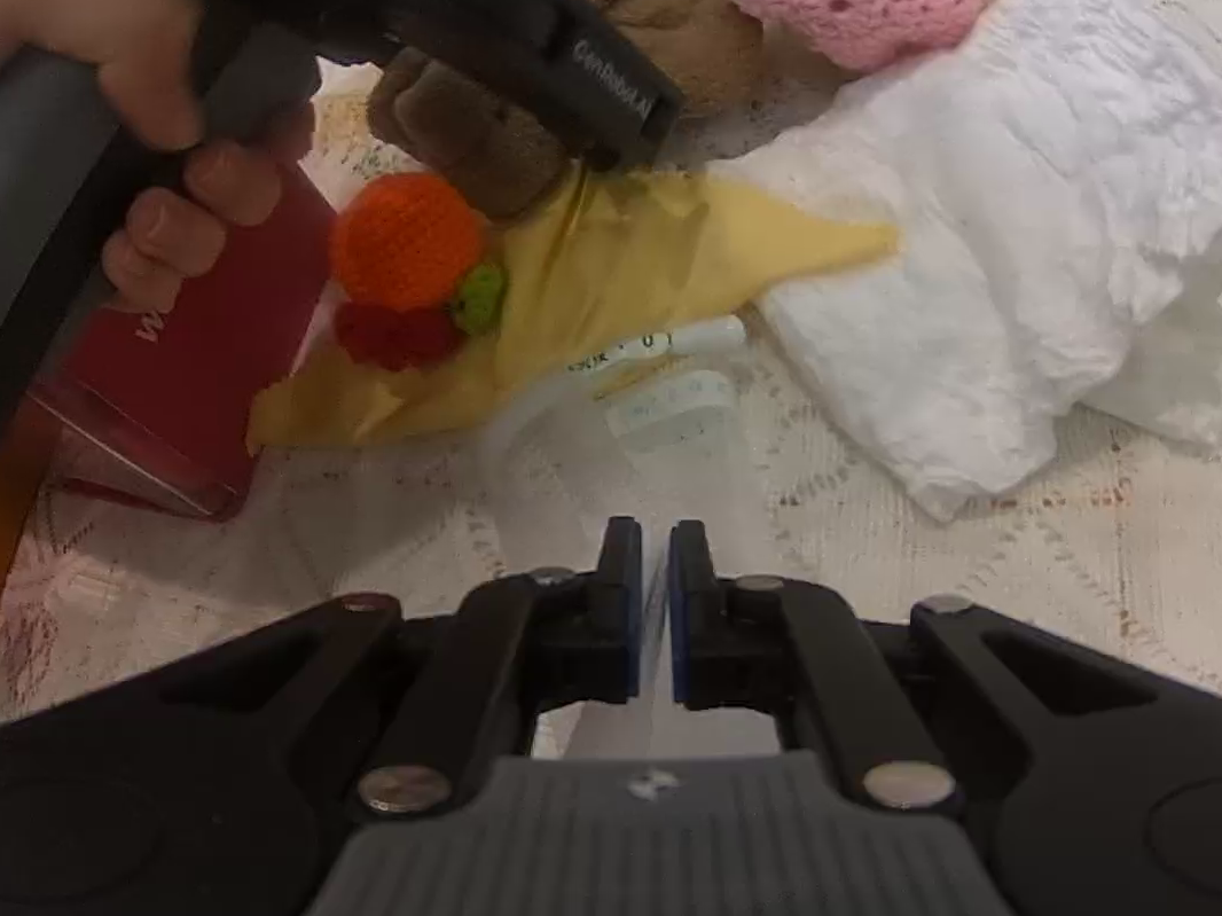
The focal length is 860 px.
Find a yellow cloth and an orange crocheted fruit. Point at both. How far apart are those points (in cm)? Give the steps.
Yellow cloth: at (624, 253), depth ≈ 23.3 cm
Orange crocheted fruit: at (407, 239), depth ≈ 22.1 cm
Offset in the image plane ≈ 5.8 cm
Depth offset = 23.3 - 22.1 = 1.2 cm
Straight-line distance = √(offset in the image plane² + depth offset²) = √(5.8² + 1.2²) = 5.9 cm
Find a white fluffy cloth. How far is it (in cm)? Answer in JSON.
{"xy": [1088, 202], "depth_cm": 16.0}
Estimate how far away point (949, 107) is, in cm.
19.4
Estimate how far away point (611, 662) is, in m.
0.088
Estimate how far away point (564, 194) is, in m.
0.245
